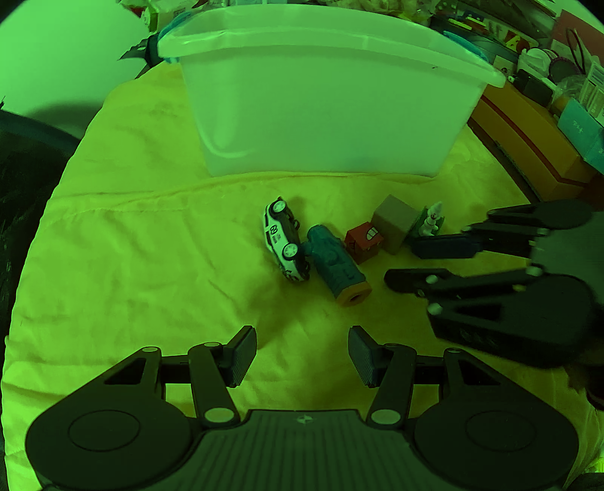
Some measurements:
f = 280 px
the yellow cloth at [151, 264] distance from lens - 7.4 inches.
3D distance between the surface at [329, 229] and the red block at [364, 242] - 1.4 inches.
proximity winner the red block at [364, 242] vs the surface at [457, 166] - The red block at [364, 242].
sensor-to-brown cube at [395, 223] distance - 7.5 inches.
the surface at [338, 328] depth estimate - 7.0 inches.
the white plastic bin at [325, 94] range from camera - 6.8 inches.
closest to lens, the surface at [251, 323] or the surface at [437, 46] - The surface at [251, 323].
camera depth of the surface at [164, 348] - 6.2 inches.
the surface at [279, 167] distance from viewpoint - 9.2 inches.
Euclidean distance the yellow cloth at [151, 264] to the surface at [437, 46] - 14.0 inches.
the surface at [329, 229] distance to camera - 8.6 inches.
